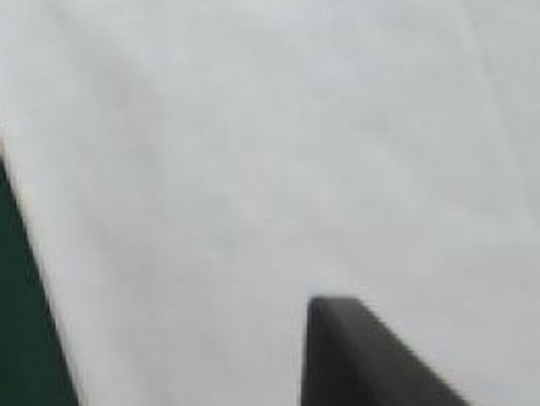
Question: i need the depth for the spot at (161, 235)
Answer in millimeters.
Answer: 259mm

Question: depth of the spot at (442, 260)
Answer in millimeters.
Answer: 271mm

Question: If you stretched a string from the spot at (407, 211) straight to the spot at (283, 295), how long would it be? Answer in millimeters.
Answer: 38mm

Question: What's the distance from my viewpoint to the spot at (283, 295)? Answer in millimeters.
Answer: 262mm

